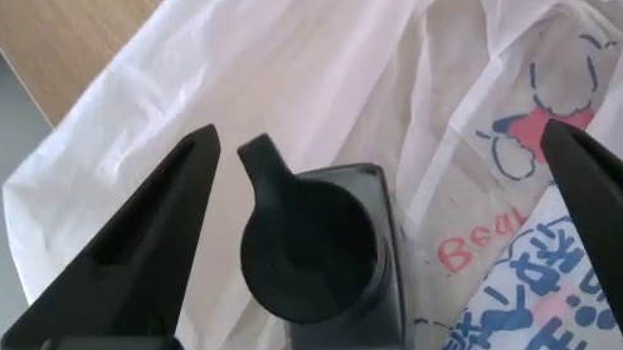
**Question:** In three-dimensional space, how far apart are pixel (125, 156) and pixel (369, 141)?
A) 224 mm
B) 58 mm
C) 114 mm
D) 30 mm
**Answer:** C)

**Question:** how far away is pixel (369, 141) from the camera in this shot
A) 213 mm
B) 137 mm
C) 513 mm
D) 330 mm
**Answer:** A)

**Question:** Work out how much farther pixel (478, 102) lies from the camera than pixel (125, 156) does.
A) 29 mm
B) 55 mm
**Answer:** B)

